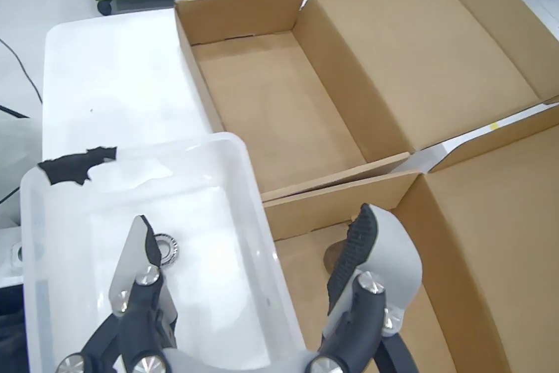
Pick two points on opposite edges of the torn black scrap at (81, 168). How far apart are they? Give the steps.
True size ≈ 6.3 cm
Edges: (46, 177), (114, 160)
Apparent size = √((114 - 46)² + (177 - 160)²) = 70 px
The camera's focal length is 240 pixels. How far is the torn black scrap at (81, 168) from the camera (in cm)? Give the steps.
Depth = focal length · true size / apparent size = 240 · 6.3 / 70 = 21.6 cm
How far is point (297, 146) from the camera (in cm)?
33.6
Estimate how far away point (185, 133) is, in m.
0.329
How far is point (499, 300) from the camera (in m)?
0.220
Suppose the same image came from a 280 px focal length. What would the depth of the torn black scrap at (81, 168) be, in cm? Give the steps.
Depth = focal length · true size / apparent size = 280 · 6.3 / 70 = 25.2 cm
